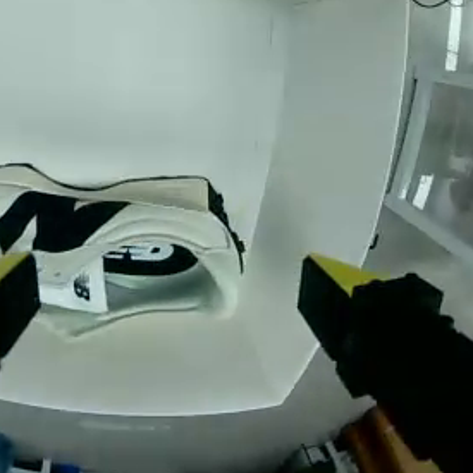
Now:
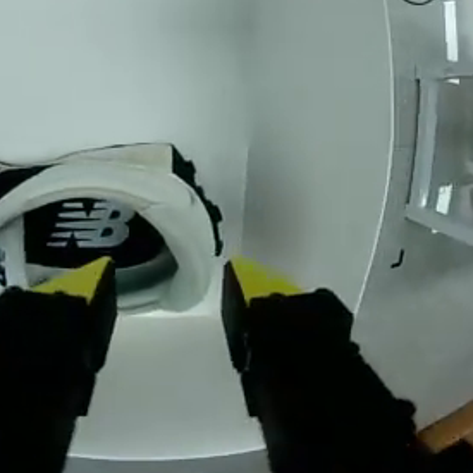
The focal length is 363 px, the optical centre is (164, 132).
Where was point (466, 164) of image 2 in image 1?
[450, 159]
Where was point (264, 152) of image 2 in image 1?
[278, 195]
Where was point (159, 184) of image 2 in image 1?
[205, 229]
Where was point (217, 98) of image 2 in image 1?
[247, 146]
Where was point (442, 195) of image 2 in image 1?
[423, 186]
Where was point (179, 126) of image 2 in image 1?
[215, 165]
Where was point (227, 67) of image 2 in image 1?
[259, 122]
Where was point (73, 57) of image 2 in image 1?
[132, 103]
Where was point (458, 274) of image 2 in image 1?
[428, 264]
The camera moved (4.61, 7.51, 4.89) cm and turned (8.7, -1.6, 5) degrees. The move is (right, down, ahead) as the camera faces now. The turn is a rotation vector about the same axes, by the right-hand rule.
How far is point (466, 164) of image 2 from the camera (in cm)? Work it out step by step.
Same point in image 1: (450, 159)
Lens distortion: too large to triangulate
Depth: about 107.8 cm
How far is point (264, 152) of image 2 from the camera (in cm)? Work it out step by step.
Same point in image 1: (278, 195)
Lens distortion: too large to triangulate
Depth: about 23.2 cm
